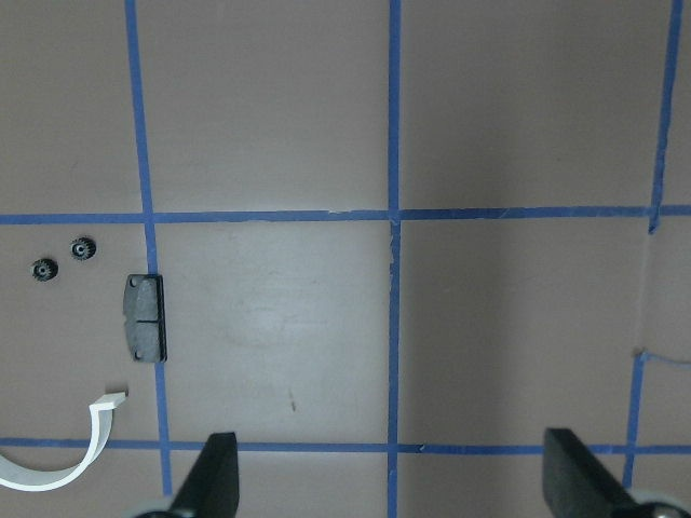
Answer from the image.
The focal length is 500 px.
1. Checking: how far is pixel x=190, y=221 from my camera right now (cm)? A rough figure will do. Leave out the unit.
48
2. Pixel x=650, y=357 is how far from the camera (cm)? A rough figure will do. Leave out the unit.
47
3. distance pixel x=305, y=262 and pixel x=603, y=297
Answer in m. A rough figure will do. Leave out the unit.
0.28
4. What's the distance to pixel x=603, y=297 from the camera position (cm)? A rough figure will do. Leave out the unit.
47
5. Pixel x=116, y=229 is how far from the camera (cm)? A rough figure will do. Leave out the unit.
48
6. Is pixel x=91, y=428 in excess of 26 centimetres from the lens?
Yes
